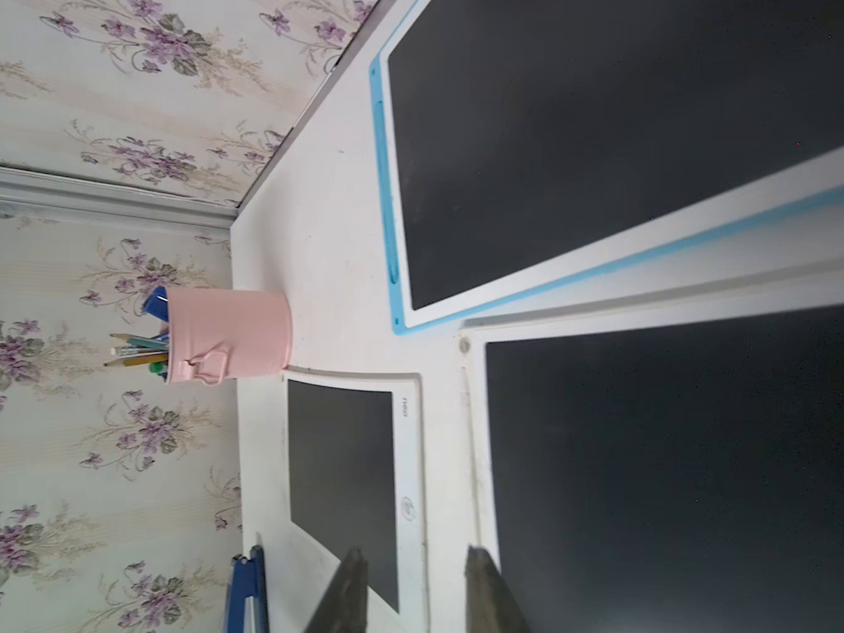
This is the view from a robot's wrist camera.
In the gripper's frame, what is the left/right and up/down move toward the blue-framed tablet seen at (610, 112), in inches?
3.0 to the right and 3.4 up
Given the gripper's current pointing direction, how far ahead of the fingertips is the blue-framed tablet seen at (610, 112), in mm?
118
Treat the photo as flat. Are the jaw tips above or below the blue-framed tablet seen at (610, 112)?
below
